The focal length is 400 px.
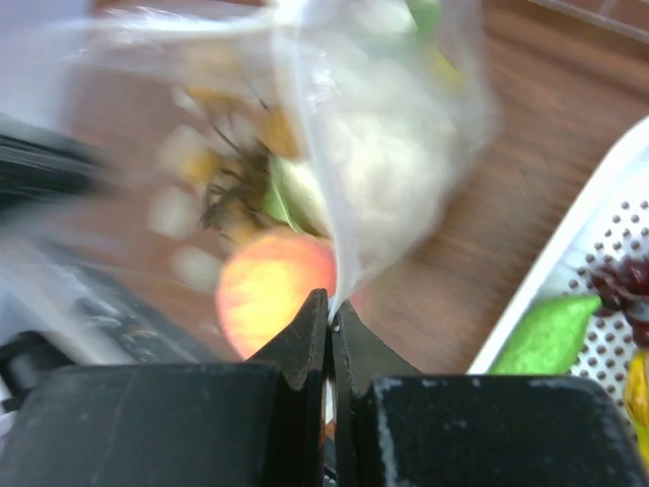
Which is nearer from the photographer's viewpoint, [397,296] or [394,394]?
[394,394]

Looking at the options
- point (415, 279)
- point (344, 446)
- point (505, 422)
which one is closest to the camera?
point (505, 422)

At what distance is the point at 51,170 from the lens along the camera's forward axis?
0.449ft

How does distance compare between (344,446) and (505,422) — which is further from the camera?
(344,446)

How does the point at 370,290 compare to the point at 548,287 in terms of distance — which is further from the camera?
the point at 370,290

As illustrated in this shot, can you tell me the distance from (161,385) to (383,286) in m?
0.362

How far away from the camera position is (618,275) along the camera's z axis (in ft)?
0.908

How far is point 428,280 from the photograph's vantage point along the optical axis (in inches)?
14.65

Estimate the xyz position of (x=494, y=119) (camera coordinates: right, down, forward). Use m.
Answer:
(0.141, -0.113, 0.344)

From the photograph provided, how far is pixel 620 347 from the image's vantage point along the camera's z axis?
311 millimetres

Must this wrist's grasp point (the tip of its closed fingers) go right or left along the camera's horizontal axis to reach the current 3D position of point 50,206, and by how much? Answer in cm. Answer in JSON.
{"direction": "left", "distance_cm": 10.3}

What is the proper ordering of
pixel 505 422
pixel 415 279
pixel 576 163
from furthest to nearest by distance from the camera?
1. pixel 415 279
2. pixel 576 163
3. pixel 505 422

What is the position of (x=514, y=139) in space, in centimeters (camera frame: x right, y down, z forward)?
(15.6, -9.4, 33.9)

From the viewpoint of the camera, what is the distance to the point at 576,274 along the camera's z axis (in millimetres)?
320

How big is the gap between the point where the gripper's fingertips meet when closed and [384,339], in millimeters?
257

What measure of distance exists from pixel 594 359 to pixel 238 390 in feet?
1.205

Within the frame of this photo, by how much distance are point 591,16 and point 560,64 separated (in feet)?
0.130

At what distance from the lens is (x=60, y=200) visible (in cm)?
14.5

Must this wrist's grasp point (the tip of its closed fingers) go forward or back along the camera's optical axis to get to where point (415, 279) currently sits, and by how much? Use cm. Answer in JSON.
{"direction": "forward", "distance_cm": 22.7}

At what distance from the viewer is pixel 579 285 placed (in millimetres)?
319

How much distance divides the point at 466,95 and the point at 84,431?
37.4 cm

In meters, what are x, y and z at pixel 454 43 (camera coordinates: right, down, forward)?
(0.106, -0.180, 0.344)

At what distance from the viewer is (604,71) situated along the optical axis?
0.313 meters

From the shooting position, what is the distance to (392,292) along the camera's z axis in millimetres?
385

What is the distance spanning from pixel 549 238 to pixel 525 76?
0.138 metres

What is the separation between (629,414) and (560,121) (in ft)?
0.777

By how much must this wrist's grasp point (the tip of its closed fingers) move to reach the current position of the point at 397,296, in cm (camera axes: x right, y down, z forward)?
(6.3, 2.7, 23.5)
